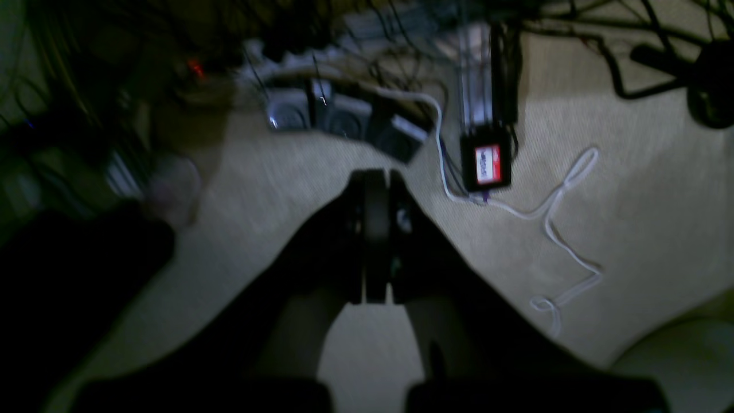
The surface at (624, 237) has a depth from the camera of 34 cm.
The surface at (618, 233) appears at a camera distance of 34 cm.
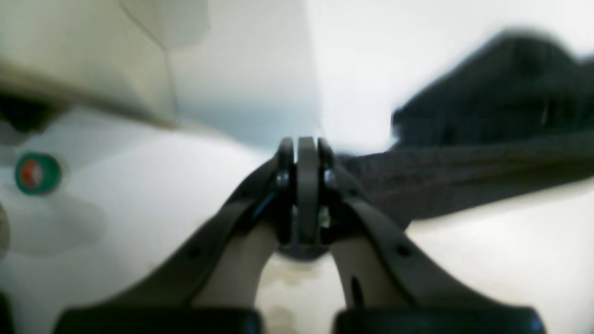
The surface at (12, 232) has a depth from the camera of 33 cm.
The surface at (106, 245) appears at a camera distance of 32 cm.
